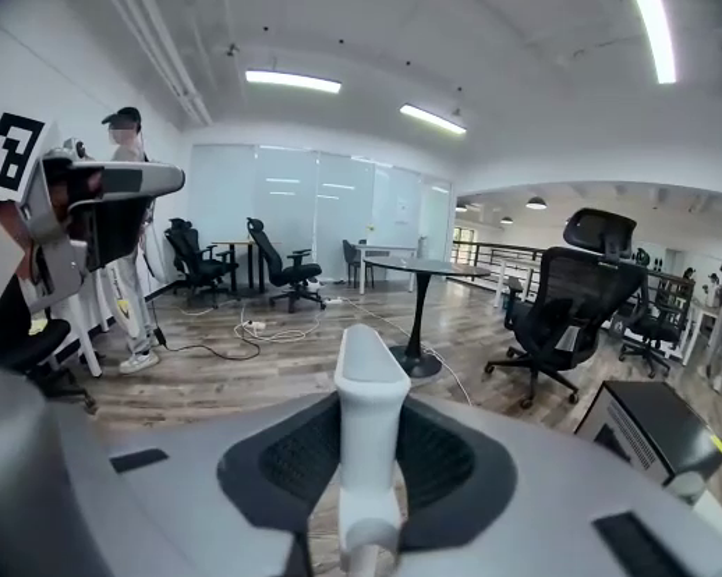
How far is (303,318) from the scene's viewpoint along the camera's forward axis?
208.5 centimetres

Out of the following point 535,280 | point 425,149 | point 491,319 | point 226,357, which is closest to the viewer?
point 226,357

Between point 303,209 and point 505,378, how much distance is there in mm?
3543

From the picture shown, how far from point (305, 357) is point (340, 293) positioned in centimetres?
177.0

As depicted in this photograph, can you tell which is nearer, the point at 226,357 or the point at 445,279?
the point at 226,357

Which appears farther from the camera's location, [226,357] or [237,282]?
[237,282]

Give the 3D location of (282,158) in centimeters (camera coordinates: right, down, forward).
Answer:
(-131.6, -214.6, 308.8)

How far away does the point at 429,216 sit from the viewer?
4.375m

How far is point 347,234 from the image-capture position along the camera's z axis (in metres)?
3.804

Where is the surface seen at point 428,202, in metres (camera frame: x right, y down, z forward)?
(1.450, -1.864, 4.264)

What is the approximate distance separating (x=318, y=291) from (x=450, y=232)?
3.402m

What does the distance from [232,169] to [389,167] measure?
278.9 cm

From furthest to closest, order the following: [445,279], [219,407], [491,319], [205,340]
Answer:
[445,279]
[491,319]
[205,340]
[219,407]

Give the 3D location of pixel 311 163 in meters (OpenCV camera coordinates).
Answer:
(-0.855, -2.114, 3.266)

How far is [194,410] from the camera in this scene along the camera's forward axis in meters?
0.805

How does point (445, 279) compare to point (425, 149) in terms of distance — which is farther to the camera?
point (445, 279)

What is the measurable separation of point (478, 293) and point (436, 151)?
3.170 m

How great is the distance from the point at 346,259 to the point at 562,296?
10.167ft

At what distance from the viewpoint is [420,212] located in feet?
13.907

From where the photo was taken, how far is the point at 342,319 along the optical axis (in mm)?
2122

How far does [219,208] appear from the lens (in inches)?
115.94

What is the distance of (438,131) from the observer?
3795 mm

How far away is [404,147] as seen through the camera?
3.728 meters
